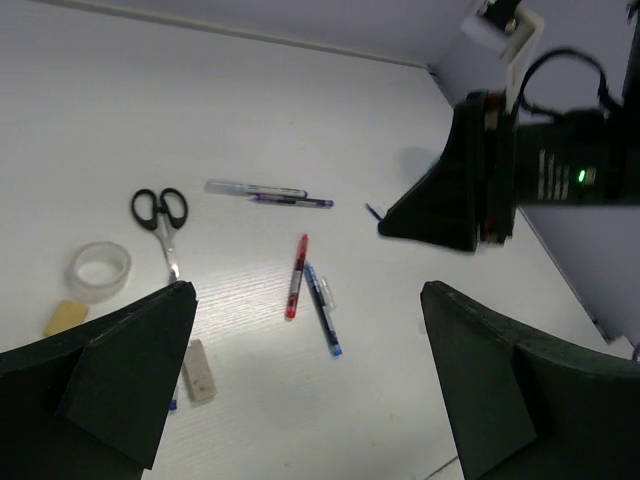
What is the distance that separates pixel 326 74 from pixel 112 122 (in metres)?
0.403

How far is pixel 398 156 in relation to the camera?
2.262 feet

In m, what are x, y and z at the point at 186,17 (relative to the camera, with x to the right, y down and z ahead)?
(-0.223, -0.374, 0.635)

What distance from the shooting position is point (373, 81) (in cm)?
78.3

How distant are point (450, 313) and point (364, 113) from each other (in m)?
0.644

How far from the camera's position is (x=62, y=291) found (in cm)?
34.7

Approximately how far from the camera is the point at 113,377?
0.093m

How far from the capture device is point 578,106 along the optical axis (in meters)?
0.736

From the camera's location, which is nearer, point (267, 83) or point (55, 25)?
point (55, 25)

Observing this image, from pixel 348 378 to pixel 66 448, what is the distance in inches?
14.97

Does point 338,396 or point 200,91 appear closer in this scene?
point 338,396

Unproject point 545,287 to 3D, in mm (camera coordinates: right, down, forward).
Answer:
(399, 75, 695)

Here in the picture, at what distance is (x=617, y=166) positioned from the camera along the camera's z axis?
0.211 metres

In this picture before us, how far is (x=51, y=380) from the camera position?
2.86 inches

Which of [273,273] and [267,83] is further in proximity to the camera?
[267,83]

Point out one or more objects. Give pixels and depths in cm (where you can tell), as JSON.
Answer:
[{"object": "white ring", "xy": [98, 271]}, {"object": "blue pen", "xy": [322, 311], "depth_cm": 45.6}, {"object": "tiny dark cap", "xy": [372, 210], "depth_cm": 58.7}]

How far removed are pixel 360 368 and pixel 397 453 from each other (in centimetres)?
9.5

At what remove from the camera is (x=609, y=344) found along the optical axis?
69.8 centimetres
